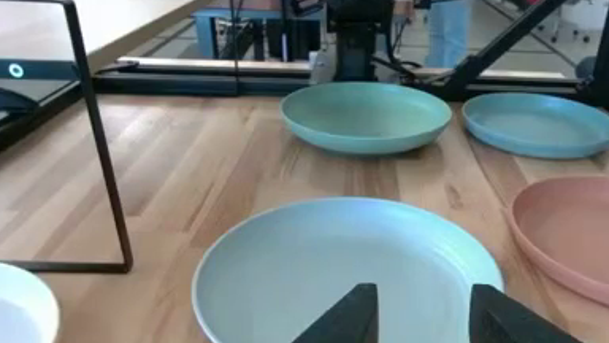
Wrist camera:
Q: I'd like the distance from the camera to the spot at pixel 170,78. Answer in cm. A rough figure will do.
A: about 78 centimeters
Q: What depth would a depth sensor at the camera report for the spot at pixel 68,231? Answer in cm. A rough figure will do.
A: about 44 centimeters
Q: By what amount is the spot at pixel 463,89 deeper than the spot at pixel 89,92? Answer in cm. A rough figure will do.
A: about 38 centimeters
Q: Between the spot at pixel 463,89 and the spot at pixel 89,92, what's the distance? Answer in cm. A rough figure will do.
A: about 53 centimeters
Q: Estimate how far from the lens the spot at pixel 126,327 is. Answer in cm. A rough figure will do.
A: about 33 centimeters
